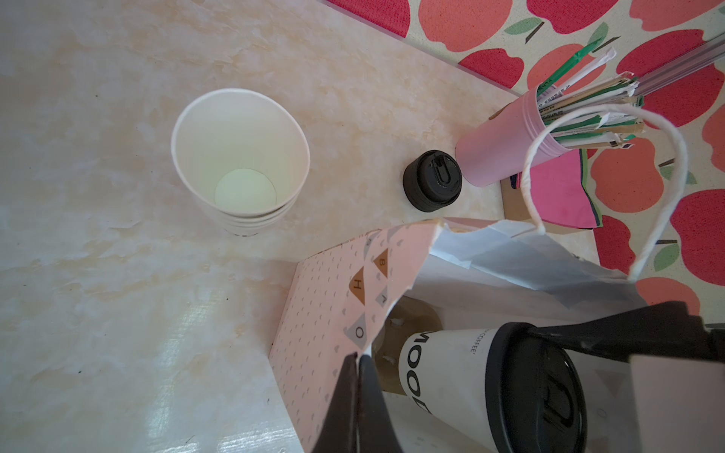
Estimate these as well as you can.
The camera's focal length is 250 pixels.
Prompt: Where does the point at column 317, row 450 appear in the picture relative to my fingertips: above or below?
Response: below

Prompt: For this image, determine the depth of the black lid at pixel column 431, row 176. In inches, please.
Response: 15.4 in

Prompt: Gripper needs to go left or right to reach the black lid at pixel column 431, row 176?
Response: right

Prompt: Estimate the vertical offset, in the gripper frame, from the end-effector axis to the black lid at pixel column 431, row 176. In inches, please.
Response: down 1.2 in

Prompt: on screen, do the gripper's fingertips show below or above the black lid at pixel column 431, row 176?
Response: below

